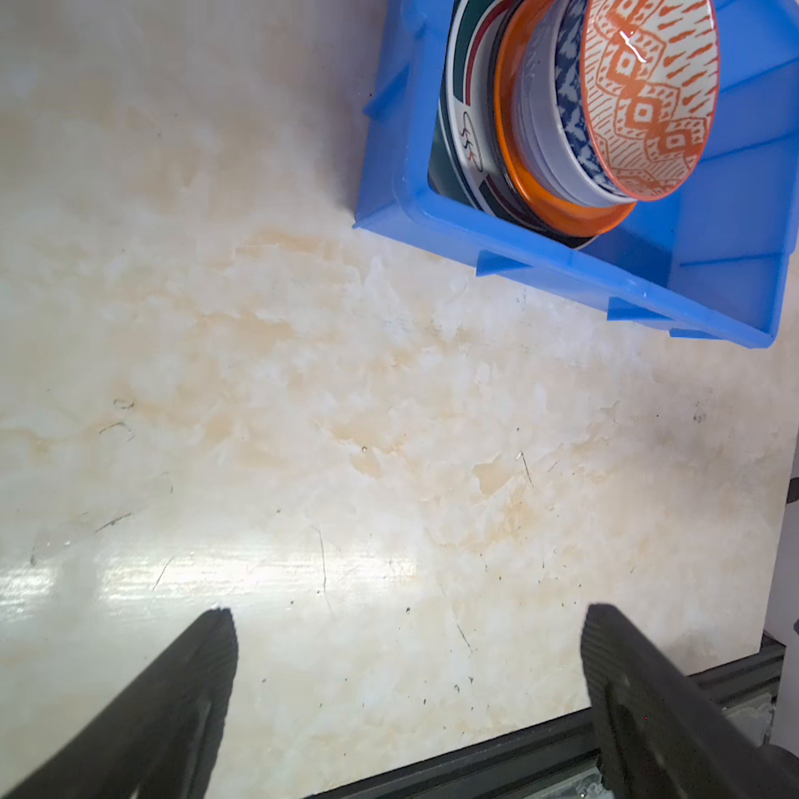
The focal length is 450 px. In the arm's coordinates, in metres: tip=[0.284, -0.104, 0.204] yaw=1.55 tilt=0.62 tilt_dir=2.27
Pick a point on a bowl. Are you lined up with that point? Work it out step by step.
Bowl: pixel (636, 51)
Where the gripper would land if lowered vertically: (241, 453)
Error right in the picture ≈ 0.221 m
Error up in the picture ≈ 0.229 m
Picture right, in the arm's axes = (cos(yaw), sin(yaw)) = (cos(1.55), sin(1.55)) = (0.021, 1.000)
Picture up, in the arm's axes = (-sin(yaw), cos(yaw)) = (-1.000, 0.021)
Move = error right · picture right + error up · picture up = 0.221 · (0.021, 1.000) + 0.229 · (-1.000, 0.021) = (-0.224, 0.226) m
Target = tip + move = (0.284, -0.104) + (-0.224, 0.226) = (0.060, 0.122) m
Length of the move = √((-0.224)² + 0.226²) = 0.318 m
Lined up (within 0.02 m)? 0.318 ≥ 0.02, so no
